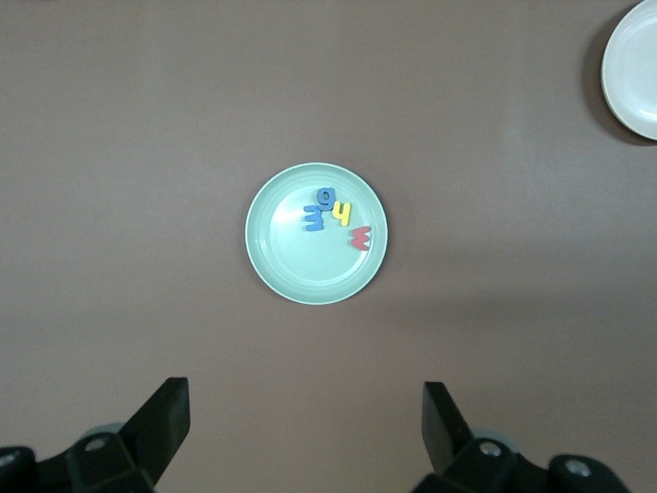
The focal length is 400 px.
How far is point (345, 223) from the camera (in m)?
0.572
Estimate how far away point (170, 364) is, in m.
0.604
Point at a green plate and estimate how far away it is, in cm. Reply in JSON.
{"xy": [308, 276], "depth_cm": 58.2}
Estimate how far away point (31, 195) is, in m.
0.586
